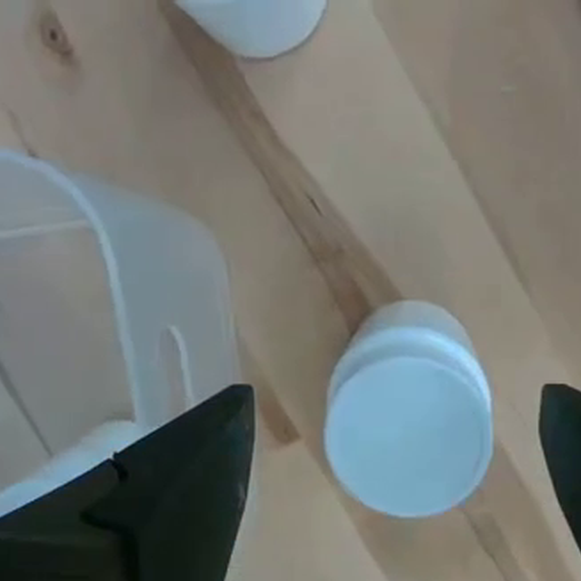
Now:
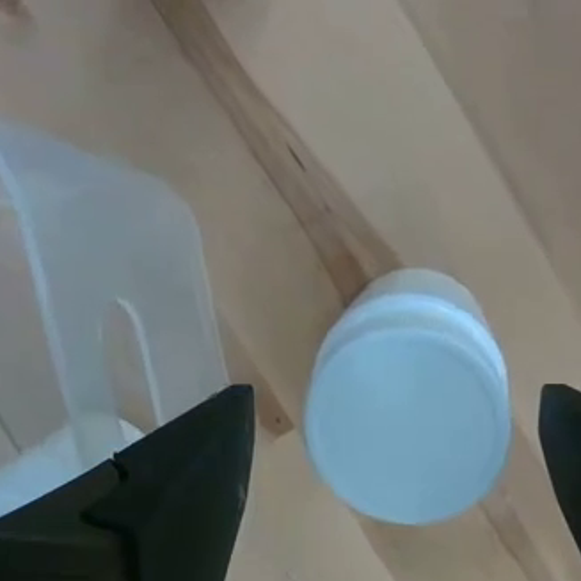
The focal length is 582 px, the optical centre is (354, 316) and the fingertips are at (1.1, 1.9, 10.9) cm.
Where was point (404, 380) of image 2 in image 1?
[407, 400]
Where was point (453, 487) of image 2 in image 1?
[443, 488]
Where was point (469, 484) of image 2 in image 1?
[456, 488]
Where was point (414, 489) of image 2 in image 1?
[412, 488]
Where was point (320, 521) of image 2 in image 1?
[319, 521]
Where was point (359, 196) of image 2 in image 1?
[368, 239]
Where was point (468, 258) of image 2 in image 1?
[458, 293]
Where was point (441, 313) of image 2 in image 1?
[437, 344]
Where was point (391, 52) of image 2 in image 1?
[400, 117]
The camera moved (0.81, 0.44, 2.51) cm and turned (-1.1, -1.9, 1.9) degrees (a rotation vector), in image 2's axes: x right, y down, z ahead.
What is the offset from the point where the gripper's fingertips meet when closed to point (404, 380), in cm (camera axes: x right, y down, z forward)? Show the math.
Same point in image 1: (407, 400)
Lens distortion: small
Corrected for the turn = (407, 400) rotated by (1.1, 1.9, -1.9) degrees = (429, 387)
Parallax in x = 429 - 404 = 25 px
Pixels from centre = 429 - 354 = 75 px
Depth = (focal length · move right - pixels from centre · move ahead) / parallax = (582 · 0.81 - 75 · 2.51) / 25 = (471.42 - 188.25) / 25 = 283.17 / 25 = 11.3 cm
Right of the camera = (x - centre x) · depth / focal length = (404 - 354) · 11.3 / 582 = 1.0 cm
Down from the camera = (y - centre y) · depth / focal length = (380 - 316) · 11.3 / 582 = 1.2 cm
From the fingertips = (right, down, depth) - fingertips = (1.0, 1.2, 11.3) - (1.1, 1.9, 10.9) = (-0.1, -0.7, 0.4) cm
Is that point where the fingertips would close? maybe
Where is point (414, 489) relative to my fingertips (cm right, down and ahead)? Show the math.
Same point in image 1: (412, 488)
Lens distortion: small
Corrected for the turn = (412, 488) rotated by (1.1, 1.9, -1.9) degrees = (437, 474)
Parallax in x = 437 - 414 = 23 px
Pixels from centre = 437 - 354 = 83 px
Depth = (focal length · move right - pixels from centre · move ahead) / parallax = (582 · 0.81 - 83 · 2.51) / 23 = (471.42 - 208.33) / 23 = 263.09 / 23 = 11.4 cm
Right of the camera = (x - centre x) · depth / focal length = (414 - 354) · 11.4 / 582 = 1.2 cm
Down from the camera = (y - centre y) · depth / focal length = (489 - 316) · 11.4 / 582 = 3.4 cm
From the fingertips = (right, down, depth) - fingertips = (1.2, 3.4, 11.4) - (1.1, 1.9, 10.9) = (0.1, 1.5, 0.5) cm
Is that point where the fingertips would close? maybe
